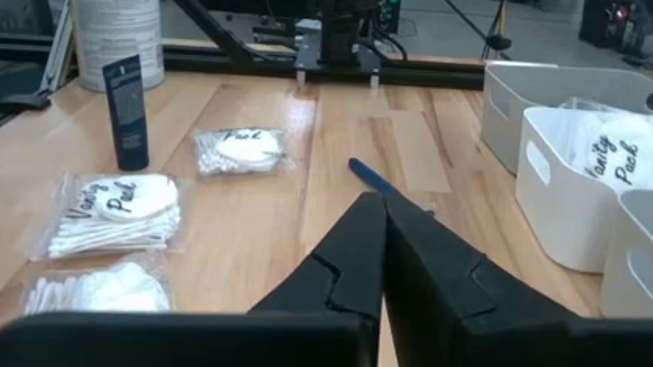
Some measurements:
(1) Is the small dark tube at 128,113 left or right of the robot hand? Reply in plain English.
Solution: To reach the small dark tube at 128,113, the hand has to go left.
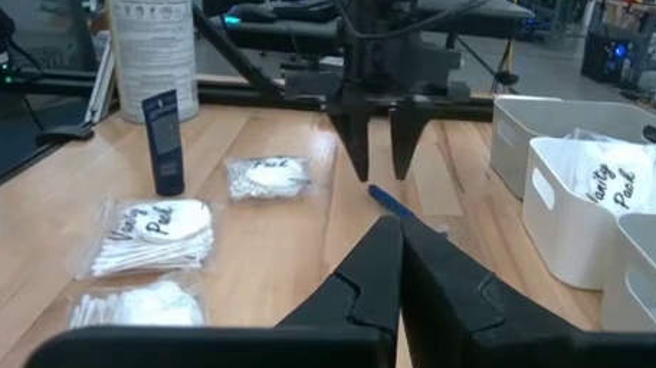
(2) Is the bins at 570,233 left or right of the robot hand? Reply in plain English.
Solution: To reach the bins at 570,233, the hand has to go right.
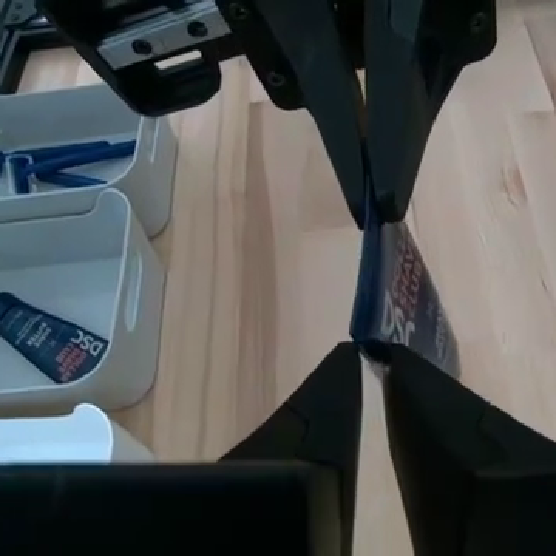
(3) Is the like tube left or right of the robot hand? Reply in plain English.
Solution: To reach the like tube, the hand has to go left.
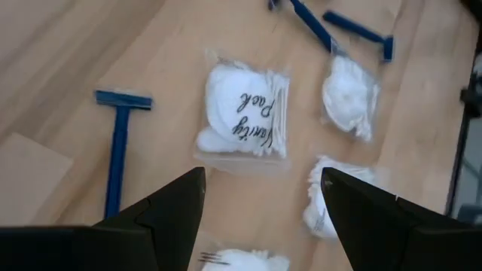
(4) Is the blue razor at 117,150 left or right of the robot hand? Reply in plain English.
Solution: To reach the blue razor at 117,150, the hand has to go left.
